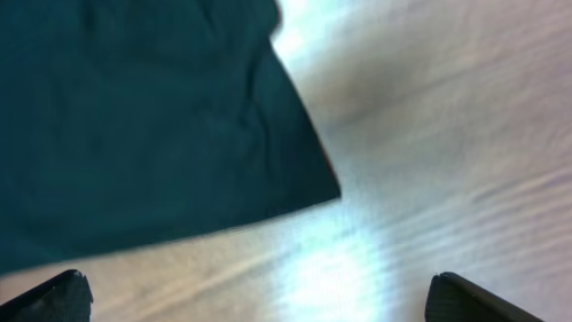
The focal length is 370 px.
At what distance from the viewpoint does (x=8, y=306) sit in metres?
0.067

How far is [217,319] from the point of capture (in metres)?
0.352

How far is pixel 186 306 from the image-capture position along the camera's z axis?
35.1 centimetres

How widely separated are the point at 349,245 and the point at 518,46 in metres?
0.185

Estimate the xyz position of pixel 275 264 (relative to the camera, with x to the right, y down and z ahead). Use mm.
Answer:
(-9, 90, 325)

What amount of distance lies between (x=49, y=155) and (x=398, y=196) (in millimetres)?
297

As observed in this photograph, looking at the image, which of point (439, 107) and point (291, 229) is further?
point (291, 229)

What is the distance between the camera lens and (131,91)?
0.286 m

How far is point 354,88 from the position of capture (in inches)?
10.61

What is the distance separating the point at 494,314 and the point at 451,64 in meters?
0.219

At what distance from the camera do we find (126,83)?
28.4 cm

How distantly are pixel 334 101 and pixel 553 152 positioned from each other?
0.507 feet

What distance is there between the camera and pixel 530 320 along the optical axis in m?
0.070

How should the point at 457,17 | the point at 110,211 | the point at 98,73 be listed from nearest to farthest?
the point at 457,17, the point at 98,73, the point at 110,211

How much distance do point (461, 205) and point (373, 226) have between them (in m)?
0.066

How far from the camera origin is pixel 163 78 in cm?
28.0

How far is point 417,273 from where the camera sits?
0.313 metres

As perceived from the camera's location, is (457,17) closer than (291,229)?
Yes

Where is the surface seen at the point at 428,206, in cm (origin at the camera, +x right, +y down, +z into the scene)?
(10.8, 3.5, 29.3)

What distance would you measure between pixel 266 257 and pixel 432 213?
0.139 meters

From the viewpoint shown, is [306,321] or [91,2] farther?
[306,321]

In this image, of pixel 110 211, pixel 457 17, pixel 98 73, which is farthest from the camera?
pixel 110 211

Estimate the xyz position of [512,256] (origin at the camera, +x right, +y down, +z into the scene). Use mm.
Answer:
(174, 73, 299)
